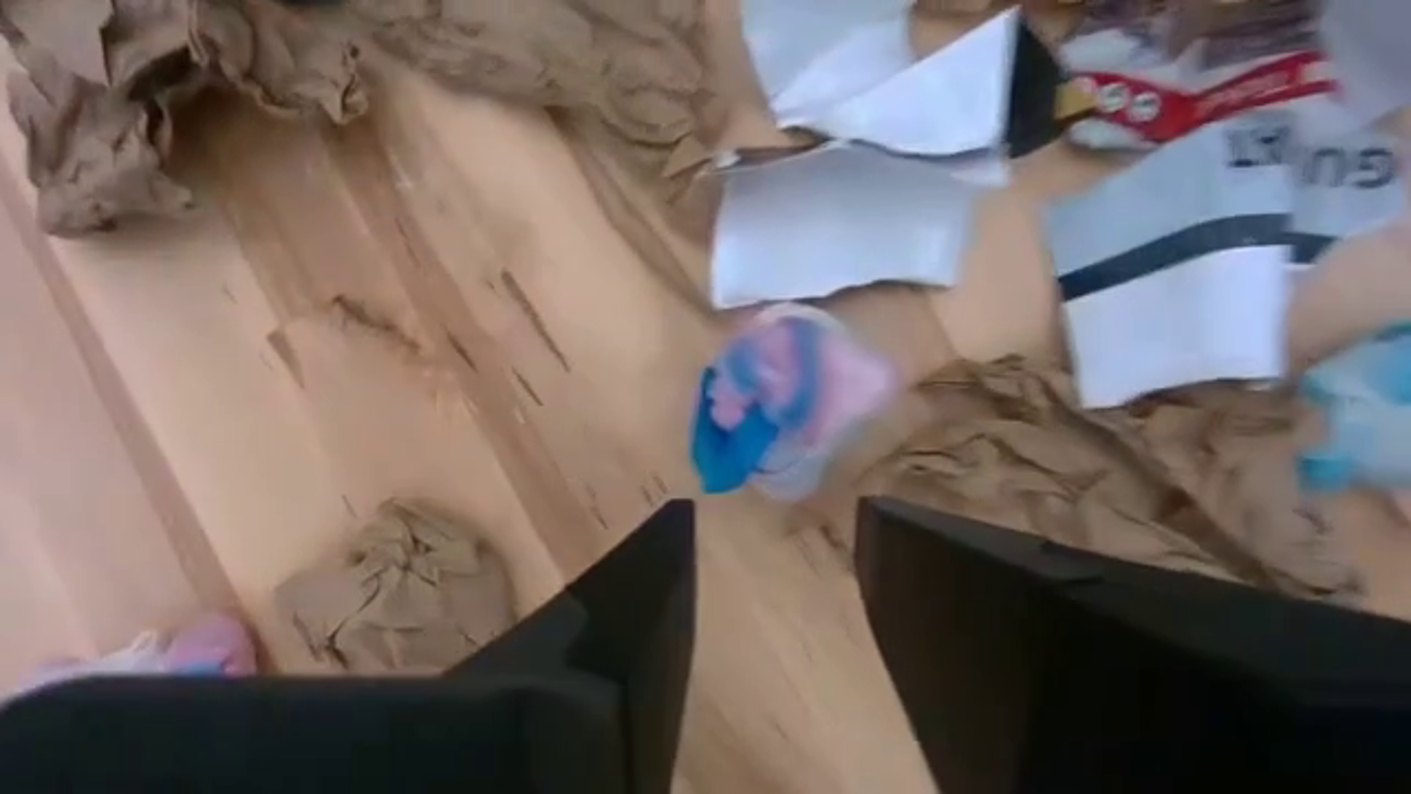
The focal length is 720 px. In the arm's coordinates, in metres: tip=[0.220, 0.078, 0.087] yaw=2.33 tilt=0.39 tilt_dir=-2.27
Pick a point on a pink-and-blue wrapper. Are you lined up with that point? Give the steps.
Pink-and-blue wrapper: pixel (777, 402)
Spot straight below the gripper: (764, 482)
Gap right in the image: about 0.003 m
Gap up in the image: about 0.021 m
Image right, in the arm's axes = (cos(yaw), sin(yaw)) = (cos(2.33), sin(2.33)) = (-0.688, 0.725)
Image up, in the arm's axes = (-sin(yaw), cos(yaw)) = (-0.725, -0.688)
Move = gap right * image right + gap up * image up = 0.003 * (-0.688, 0.725) + 0.021 * (-0.725, -0.688) = (-0.017, -0.012) m
Target = tip + move = (0.220, 0.078) + (-0.017, -0.012) = (0.203, 0.066) m
Length of the move = sqrt((-0.017)^2 + (-0.012)^2) = 0.021 m
Lined up (within 0.02 m)? 0.021 >= 0.02, so no
